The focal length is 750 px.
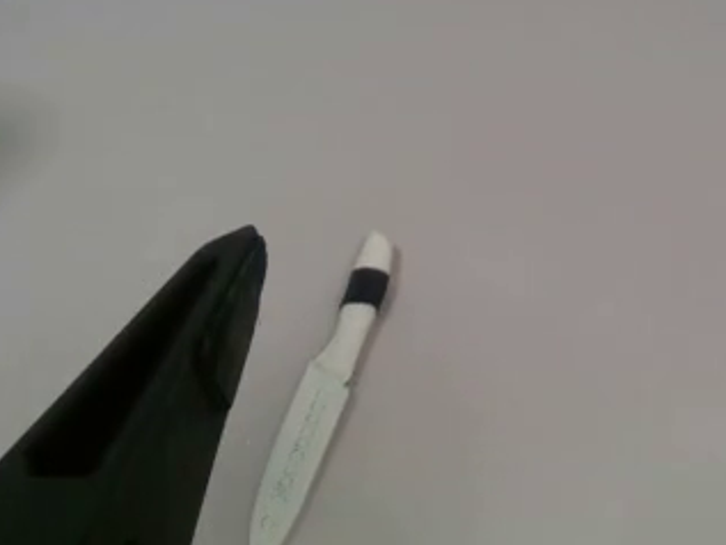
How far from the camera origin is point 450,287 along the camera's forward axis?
0.426 meters

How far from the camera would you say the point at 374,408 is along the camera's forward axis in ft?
1.294

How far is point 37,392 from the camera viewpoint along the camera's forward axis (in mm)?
438

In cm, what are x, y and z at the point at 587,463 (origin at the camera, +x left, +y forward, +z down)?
(-11.0, 35.6, 9.4)

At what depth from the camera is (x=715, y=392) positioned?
362 millimetres

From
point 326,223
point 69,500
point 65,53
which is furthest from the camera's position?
point 65,53

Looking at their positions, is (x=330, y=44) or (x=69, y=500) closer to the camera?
(x=69, y=500)

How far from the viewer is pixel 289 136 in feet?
1.673

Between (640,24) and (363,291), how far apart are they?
30.1 cm

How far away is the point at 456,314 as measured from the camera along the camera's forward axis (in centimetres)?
41.5

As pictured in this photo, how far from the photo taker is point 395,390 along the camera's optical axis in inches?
15.66

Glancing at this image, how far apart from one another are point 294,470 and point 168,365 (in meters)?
0.296

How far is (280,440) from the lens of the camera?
1.280 ft

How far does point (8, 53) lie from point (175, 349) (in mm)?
583

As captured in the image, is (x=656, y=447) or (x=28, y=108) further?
(x=28, y=108)

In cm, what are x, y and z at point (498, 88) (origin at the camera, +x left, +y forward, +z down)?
(-9.3, 50.7, -12.7)

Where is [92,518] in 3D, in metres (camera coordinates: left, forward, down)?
(0.025, 0.076, 0.023)

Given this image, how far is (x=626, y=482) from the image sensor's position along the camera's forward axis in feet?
1.138

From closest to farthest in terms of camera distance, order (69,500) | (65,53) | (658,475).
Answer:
(69,500) → (658,475) → (65,53)

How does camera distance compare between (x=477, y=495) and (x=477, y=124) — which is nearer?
(x=477, y=495)

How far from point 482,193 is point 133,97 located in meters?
0.259

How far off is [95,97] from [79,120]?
0.071ft

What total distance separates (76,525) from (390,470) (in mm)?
311
